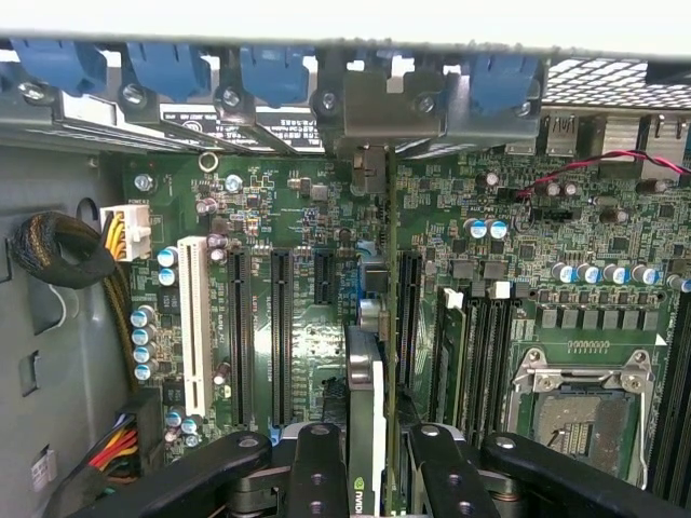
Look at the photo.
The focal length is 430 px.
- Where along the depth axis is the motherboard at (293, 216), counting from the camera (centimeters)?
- 20.1 cm
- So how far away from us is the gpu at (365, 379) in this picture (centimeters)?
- 12.7 cm
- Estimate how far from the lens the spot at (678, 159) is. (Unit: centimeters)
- 17.2 cm
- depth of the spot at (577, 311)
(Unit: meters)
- 0.208 m
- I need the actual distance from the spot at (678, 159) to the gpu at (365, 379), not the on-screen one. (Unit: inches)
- 6.2 in
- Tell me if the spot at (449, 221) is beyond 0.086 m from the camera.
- yes
